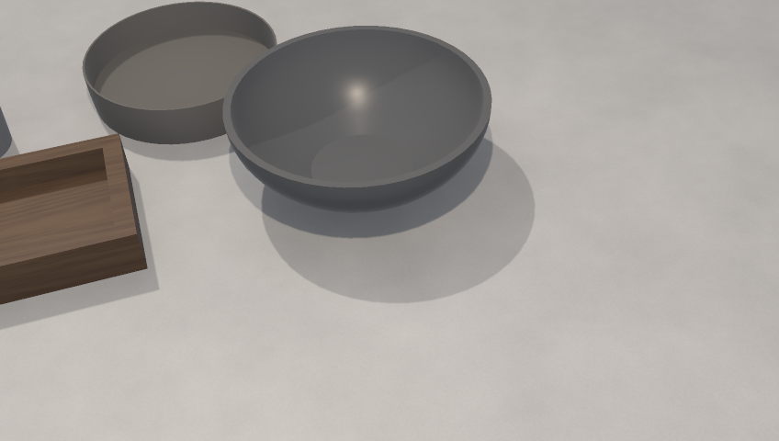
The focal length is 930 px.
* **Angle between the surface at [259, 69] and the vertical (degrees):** 7°
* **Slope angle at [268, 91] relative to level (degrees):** 62°
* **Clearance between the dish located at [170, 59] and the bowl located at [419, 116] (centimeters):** 1.4 centimetres
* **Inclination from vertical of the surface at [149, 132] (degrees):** 4°
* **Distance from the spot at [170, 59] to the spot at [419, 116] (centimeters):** 15.0 centimetres
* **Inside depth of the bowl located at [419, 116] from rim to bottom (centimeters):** 4.0 centimetres
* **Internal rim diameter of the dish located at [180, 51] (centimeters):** 9.9 centimetres
